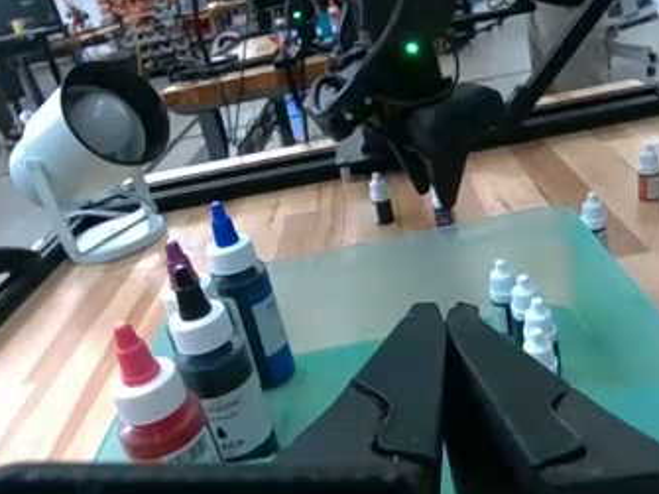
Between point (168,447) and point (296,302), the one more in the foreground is point (168,447).
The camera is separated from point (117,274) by 658 mm.
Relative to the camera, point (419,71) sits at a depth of 414 mm.
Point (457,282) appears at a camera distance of 425 mm.
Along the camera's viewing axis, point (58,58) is 4294 mm out.
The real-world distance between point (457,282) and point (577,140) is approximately 380 mm.
